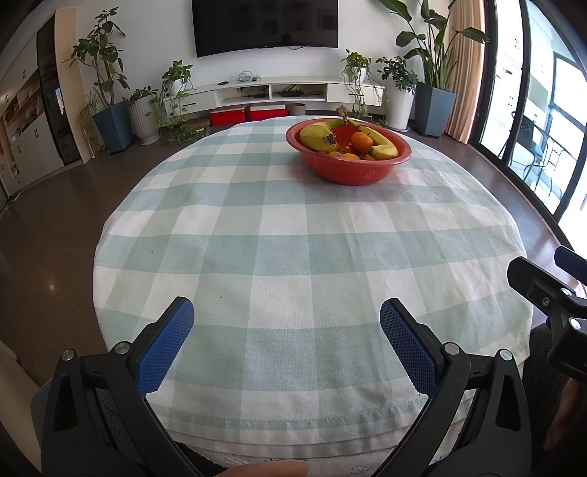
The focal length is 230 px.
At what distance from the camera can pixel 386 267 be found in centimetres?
21.1

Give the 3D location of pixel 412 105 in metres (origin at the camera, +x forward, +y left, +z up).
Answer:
(1.795, -1.311, 1.345)

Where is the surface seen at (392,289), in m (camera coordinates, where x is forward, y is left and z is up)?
(0.193, -0.100, -0.051)

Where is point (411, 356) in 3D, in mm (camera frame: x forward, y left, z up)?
(72, -51, -49)

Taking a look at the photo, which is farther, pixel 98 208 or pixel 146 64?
pixel 146 64

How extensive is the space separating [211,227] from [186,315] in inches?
6.61

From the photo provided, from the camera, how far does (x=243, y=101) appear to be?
1.806 metres

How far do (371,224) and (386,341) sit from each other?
0.142 m

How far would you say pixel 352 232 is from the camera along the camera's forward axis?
0.247 meters

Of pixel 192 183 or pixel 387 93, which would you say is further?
pixel 387 93

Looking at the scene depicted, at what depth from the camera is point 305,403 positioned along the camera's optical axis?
0.408ft

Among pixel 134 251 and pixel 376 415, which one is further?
pixel 134 251

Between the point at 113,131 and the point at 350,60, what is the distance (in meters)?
2.374

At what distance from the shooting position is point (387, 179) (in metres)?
0.328

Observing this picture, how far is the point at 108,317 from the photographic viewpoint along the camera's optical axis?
16.7 cm

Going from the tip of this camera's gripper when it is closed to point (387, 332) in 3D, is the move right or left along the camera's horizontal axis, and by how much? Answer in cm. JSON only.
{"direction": "right", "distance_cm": 5.1}

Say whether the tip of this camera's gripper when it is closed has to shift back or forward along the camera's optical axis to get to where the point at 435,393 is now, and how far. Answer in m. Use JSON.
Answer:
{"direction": "back", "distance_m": 0.087}

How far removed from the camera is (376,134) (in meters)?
0.335

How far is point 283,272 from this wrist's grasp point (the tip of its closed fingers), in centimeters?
8.3

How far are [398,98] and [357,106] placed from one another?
0.414 metres

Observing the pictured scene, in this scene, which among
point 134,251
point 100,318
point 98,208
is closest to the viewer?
point 100,318

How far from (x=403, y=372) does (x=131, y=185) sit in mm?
1776

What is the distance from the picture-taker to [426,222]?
25.5 cm

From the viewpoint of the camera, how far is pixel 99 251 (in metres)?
0.225

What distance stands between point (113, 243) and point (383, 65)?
2.399 metres

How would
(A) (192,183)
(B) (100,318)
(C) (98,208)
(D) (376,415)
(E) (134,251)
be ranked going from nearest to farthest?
(D) (376,415), (B) (100,318), (E) (134,251), (A) (192,183), (C) (98,208)

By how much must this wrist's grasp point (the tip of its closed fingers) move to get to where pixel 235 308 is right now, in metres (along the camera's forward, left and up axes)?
(0.054, 0.043, -0.028)
